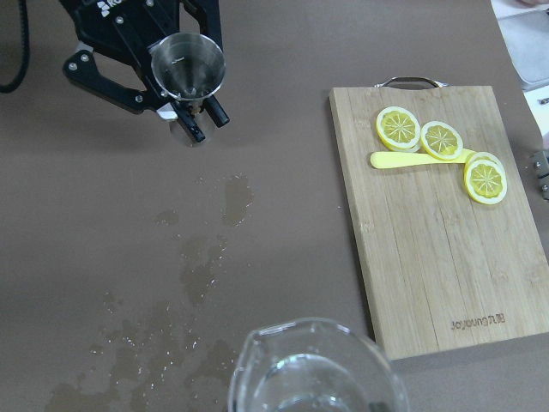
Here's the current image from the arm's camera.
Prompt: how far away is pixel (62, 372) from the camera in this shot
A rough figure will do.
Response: roughly 37 cm

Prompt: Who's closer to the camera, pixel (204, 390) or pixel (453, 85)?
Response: pixel (204, 390)

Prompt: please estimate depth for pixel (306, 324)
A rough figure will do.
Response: roughly 42 cm

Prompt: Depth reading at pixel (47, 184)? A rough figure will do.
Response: roughly 42 cm

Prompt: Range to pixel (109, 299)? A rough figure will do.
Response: roughly 40 cm

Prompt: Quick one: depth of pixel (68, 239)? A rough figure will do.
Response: roughly 41 cm

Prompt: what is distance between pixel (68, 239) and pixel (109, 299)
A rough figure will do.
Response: roughly 8 cm

